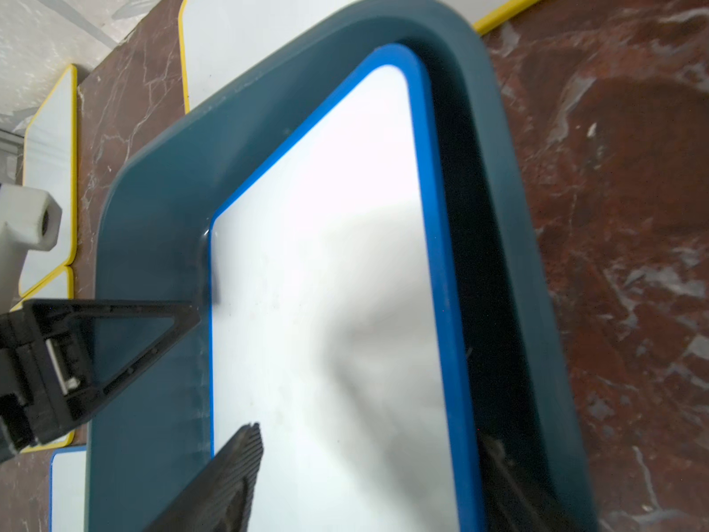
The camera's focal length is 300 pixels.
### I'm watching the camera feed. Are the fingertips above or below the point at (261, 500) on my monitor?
The fingertips appear above the point at (261, 500) in the photo.

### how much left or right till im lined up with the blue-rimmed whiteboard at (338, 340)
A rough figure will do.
Just about 0.01 meters to the left.

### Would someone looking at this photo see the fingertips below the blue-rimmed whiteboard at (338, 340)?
Yes.

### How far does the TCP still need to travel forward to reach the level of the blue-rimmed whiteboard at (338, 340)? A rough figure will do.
Something like 0.04 meters.

